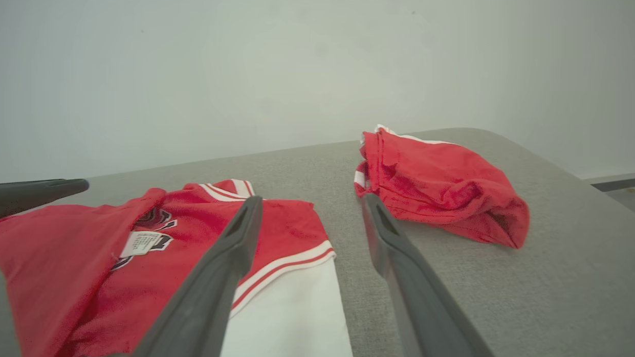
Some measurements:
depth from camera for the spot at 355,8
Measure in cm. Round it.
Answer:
Approx. 52 cm.
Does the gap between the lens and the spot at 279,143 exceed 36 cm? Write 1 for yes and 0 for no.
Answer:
1
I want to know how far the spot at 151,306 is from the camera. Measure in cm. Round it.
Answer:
Approx. 19 cm.
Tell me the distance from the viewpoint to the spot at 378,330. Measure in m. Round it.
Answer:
Approx. 0.18 m.
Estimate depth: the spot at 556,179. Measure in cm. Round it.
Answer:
Approx. 31 cm.
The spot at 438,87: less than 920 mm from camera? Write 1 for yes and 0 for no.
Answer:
1
